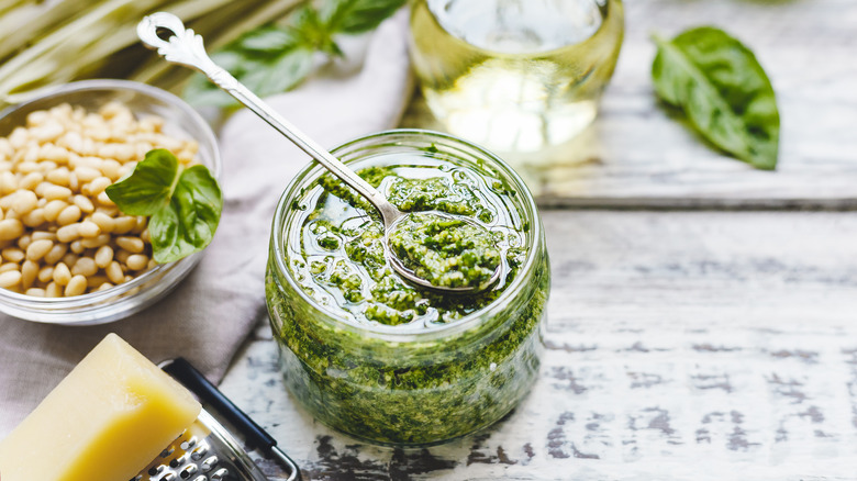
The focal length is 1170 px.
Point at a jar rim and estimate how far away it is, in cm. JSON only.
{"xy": [399, 328], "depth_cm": 31.7}
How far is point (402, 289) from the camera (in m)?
0.33
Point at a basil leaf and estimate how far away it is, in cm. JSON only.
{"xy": [721, 92], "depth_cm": 42.1}
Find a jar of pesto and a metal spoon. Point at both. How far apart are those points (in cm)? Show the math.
Jar of pesto: at (398, 323), depth ≈ 31.9 cm
Metal spoon: at (226, 81), depth ≈ 34.5 cm
Offset across the image ≈ 8.6 cm
Depth offset = 34.5 - 31.9 = 2.6 cm
Straight-line distance = √(offset across the image² + depth offset²) = √(8.6² + 2.6²) = 9.0 cm
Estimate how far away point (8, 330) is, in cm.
36.9
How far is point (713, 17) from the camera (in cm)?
46.3
